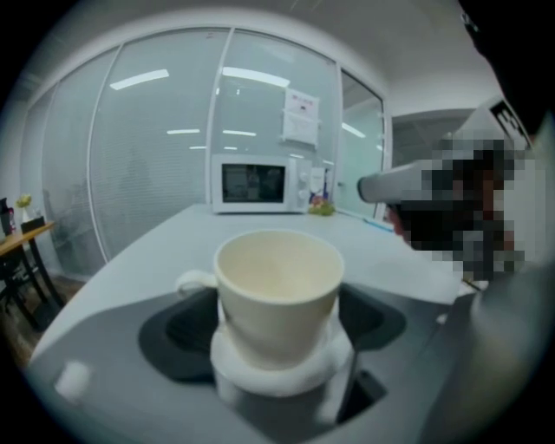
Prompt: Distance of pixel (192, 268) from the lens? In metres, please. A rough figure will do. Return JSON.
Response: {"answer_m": 0.19}

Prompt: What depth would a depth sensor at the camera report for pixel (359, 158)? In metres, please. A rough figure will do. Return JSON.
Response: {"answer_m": 1.51}

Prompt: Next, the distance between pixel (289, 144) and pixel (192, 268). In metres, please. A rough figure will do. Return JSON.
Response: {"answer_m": 0.99}

